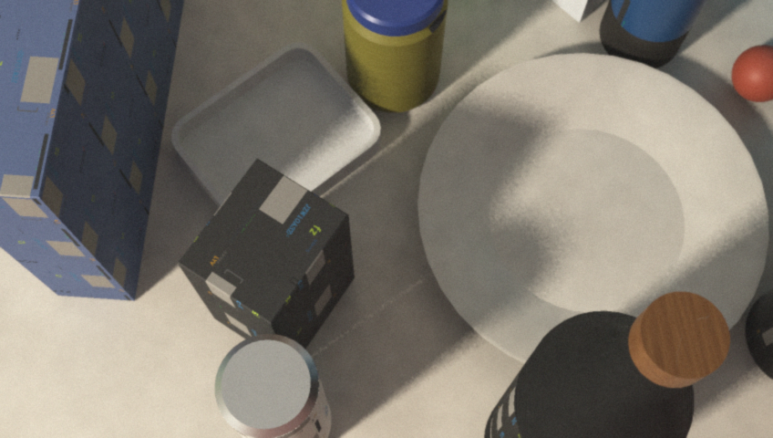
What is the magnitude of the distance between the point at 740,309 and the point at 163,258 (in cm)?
37.8

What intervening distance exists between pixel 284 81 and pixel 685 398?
38.9cm

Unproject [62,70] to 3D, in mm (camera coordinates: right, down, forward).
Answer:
(-163, -74, 483)

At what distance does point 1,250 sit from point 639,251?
429mm

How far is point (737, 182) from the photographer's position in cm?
64.7

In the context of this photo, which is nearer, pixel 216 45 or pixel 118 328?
pixel 118 328

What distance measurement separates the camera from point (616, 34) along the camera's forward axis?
0.676m

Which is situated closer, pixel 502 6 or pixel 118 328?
pixel 118 328

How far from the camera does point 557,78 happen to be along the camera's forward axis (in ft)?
2.214

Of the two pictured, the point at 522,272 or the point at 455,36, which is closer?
the point at 522,272

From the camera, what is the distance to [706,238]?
25.36 inches

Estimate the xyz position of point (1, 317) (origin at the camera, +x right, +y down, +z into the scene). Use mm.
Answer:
(-253, 64, 633)

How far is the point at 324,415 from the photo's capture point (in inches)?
21.58

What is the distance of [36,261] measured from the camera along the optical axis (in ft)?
1.848

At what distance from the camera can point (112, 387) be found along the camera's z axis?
0.618 meters

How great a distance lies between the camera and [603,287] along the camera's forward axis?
63.7 centimetres

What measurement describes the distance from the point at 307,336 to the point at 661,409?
0.910ft
